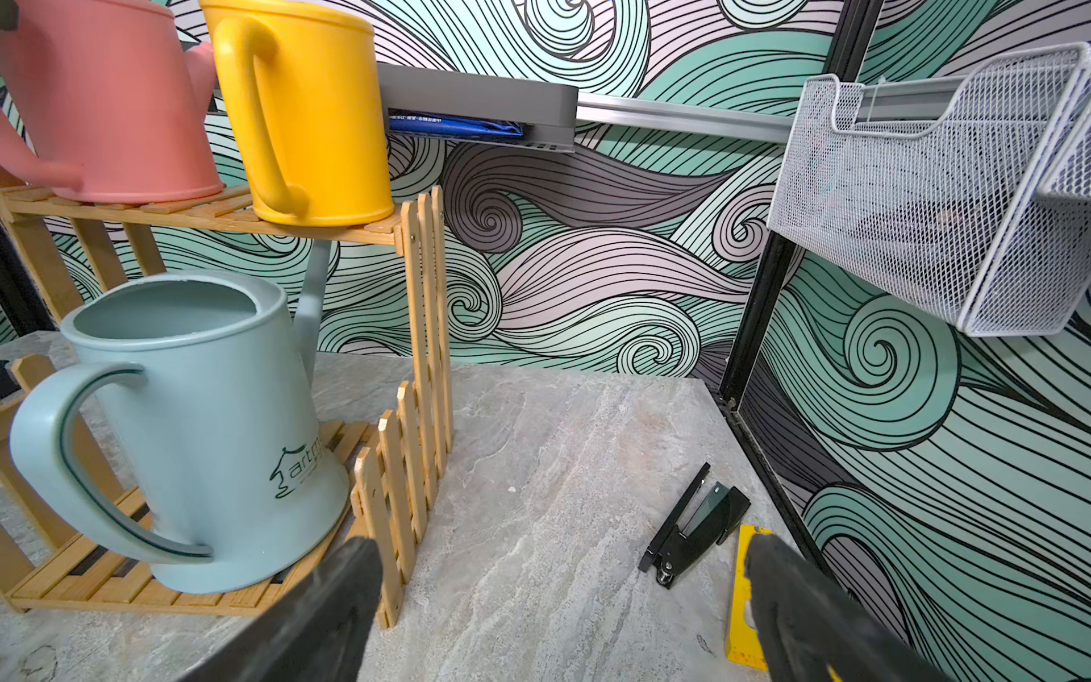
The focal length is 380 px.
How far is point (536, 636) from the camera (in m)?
0.313
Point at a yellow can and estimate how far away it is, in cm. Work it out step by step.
Position in the image: (297, 72)
Endpoints: (229, 117), (380, 100)
Apparent size = sqrt((380 - 229)^2 + (117 - 100)^2) = 152 px
True size: about 9.6 cm
Distance from the camera = focal length * true size / apparent size = 380 * 9.6 / 152 = 24.0 cm
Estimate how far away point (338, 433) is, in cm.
46.2
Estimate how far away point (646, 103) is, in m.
0.494
